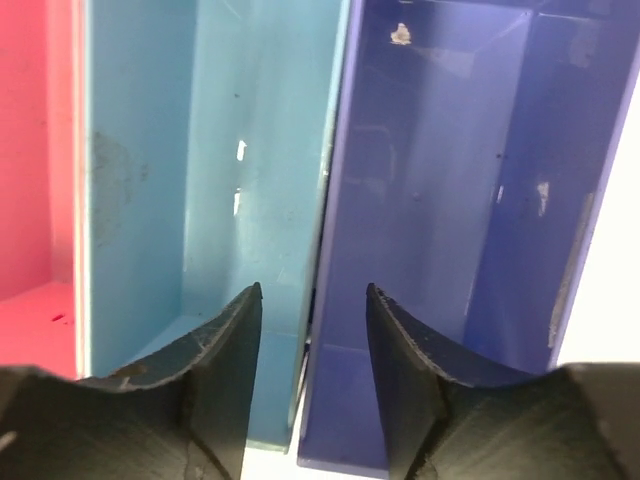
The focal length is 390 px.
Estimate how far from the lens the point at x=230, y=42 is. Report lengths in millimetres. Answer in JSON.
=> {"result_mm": 172}
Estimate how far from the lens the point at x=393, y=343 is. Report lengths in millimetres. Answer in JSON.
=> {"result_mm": 97}
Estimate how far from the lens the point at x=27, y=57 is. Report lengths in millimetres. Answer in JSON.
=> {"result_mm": 173}
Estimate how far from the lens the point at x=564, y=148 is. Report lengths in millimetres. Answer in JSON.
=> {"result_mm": 124}
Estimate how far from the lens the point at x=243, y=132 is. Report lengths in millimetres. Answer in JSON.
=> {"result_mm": 183}
